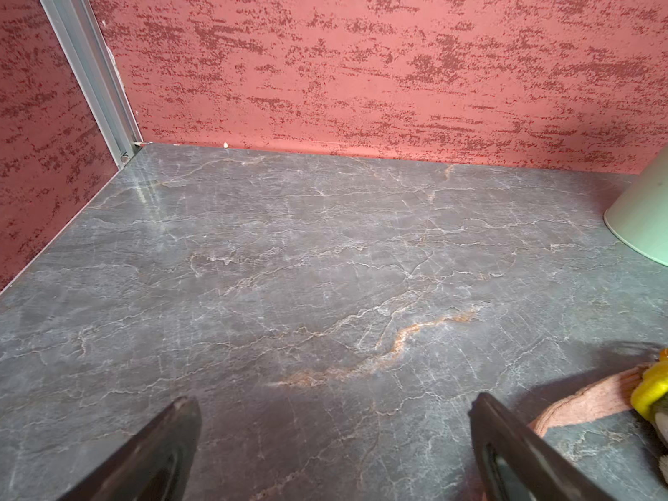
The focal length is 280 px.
For my depth test, please say which of point (311, 235) and point (612, 206) is the farther object. Format: JSON
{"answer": "point (612, 206)"}

What distance separates point (497, 271) from point (311, 235) (centimeters)? Format: JSON
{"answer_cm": 18.5}

Which of point (497, 271) and point (47, 341) is at the front, depth-wise? Format: JSON
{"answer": "point (47, 341)"}

How far is point (566, 378) to point (612, 206) (centimeters)? Format: JSON
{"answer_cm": 26.0}

Find the distance between point (522, 332) and the camera. Report lengths in centimeters. Format: JSON
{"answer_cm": 22.9}

